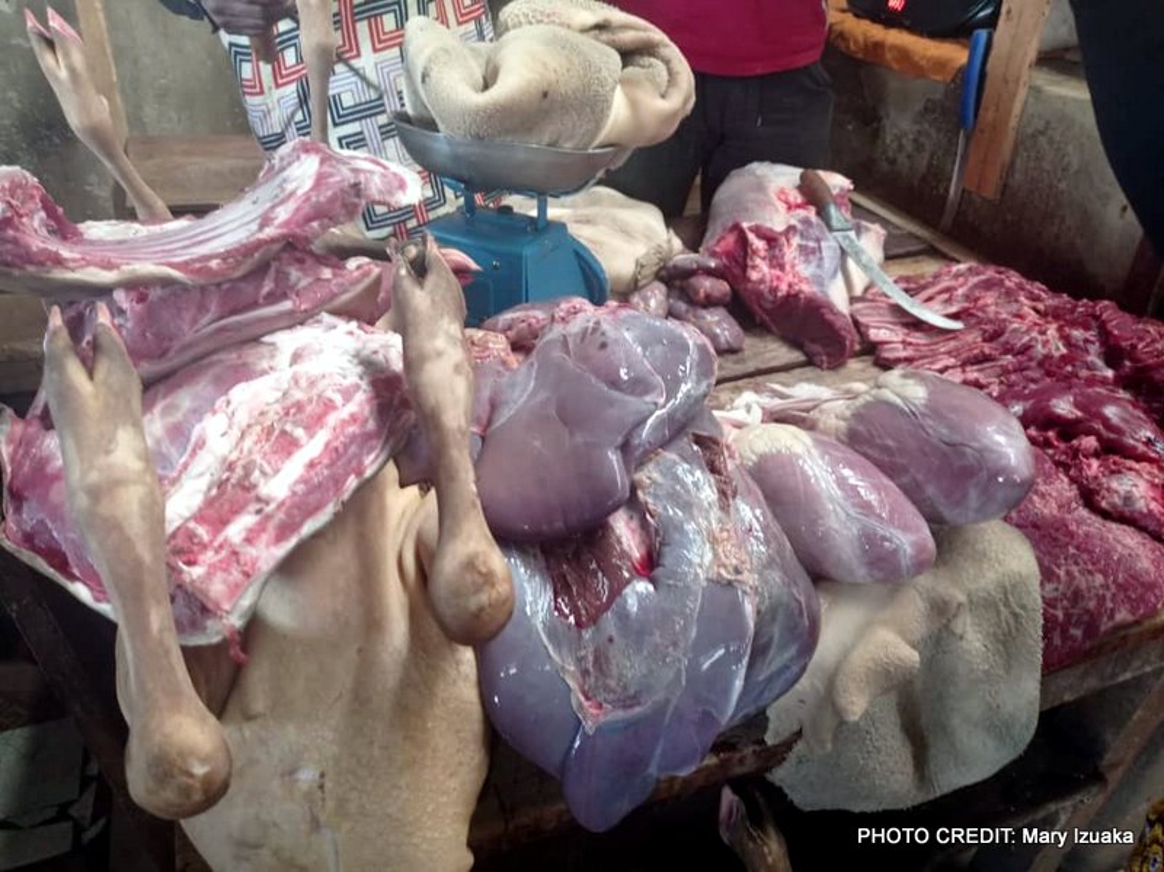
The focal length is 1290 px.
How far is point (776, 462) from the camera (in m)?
1.119
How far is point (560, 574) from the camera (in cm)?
100.0
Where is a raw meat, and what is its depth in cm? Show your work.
Position in the image: (651, 633)
Opposite edges: (543, 767), (758, 494)
Size in pixels = sqrt((758 - 543)^2 + (767 - 494)^2) = 347 px
Actual size ≈ 26.7 cm
Distance from the camera = focal length * actual size / size in pixels = 1290 * 26.7 / 347 = 99.3 cm
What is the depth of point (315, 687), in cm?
92.3
